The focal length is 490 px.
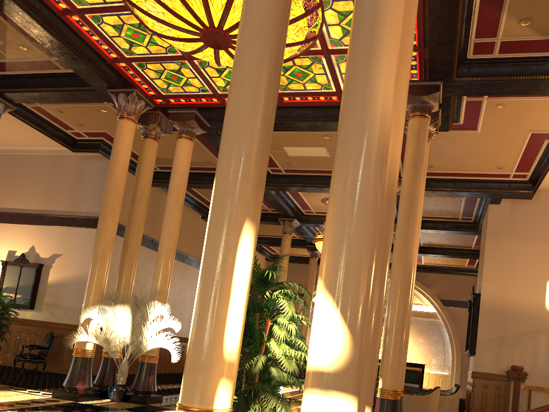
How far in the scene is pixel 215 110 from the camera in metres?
10.9

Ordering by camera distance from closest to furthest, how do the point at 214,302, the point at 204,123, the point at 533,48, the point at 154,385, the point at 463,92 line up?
the point at 214,302
the point at 533,48
the point at 463,92
the point at 154,385
the point at 204,123

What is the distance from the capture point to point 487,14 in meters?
7.08

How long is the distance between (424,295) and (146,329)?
17395mm

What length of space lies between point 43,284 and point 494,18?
1258 centimetres

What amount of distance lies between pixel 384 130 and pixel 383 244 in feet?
3.19

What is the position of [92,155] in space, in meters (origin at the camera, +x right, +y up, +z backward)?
(-5.17, 1.36, -14.76)

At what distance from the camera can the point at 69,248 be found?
1405 cm

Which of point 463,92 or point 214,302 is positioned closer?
point 214,302

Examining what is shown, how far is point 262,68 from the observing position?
356 cm

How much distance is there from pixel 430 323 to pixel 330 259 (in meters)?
21.9

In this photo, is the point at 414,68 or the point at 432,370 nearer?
the point at 414,68

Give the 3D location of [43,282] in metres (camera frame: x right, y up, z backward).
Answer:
(-6.41, -2.16, -13.97)

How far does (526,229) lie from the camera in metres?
12.6

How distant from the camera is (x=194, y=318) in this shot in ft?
10.3

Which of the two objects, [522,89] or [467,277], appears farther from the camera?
[467,277]

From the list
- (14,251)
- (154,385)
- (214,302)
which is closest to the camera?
(214,302)

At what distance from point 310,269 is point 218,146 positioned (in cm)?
1003

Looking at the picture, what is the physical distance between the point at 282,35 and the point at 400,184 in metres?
9.12

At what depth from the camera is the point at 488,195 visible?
1250 cm

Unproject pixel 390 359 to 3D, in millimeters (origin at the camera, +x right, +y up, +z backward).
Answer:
(1808, -2318, -7082)

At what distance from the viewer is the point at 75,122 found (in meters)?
12.9

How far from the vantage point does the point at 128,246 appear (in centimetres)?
1015
